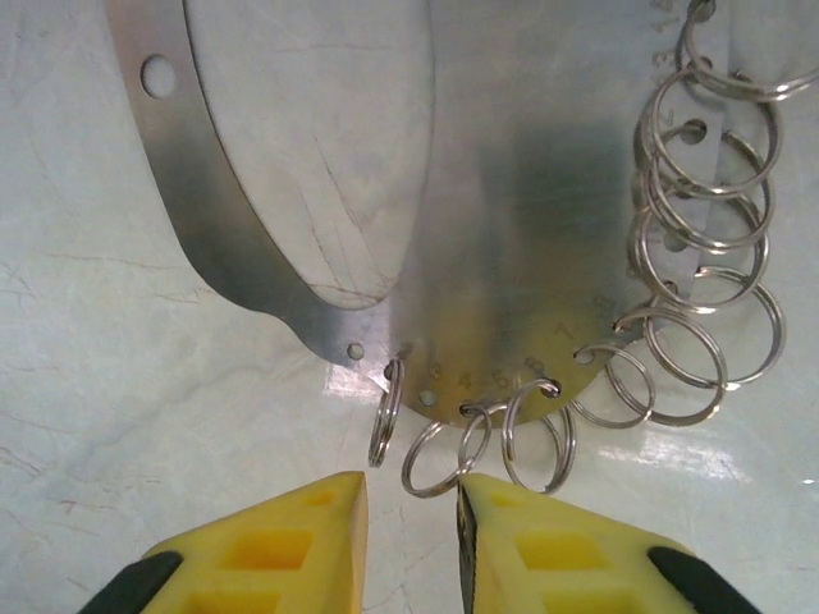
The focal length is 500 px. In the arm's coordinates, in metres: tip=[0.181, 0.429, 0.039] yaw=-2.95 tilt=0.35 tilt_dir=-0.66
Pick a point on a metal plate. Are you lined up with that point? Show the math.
Metal plate: at (513, 280)
Spot straight below the gripper: (435, 440)
Gap right in the picture ≈ 0.016 m
Gap up in the picture ≈ 0.038 m
Picture right, in the arm's axes = (cos(yaw), sin(yaw)) = (cos(-2.95), sin(-2.95)) = (-0.982, -0.190)
Picture up, in the arm's axes = (-sin(yaw), cos(yaw)) = (0.190, -0.982)
Move = gap right × picture right + gap up × picture up = 0.016 × (-0.982, -0.190) + 0.038 × (0.190, -0.982) = (-0.008, -0.040) m
Target = tip + move = (0.181, 0.429) + (-0.008, -0.040) = (0.173, 0.389) m
Length of the move = √((-0.008)² + (-0.040)²) = 0.041 m
Lined up (within 0.02 m)? 0.041 ≥ 0.02, so no
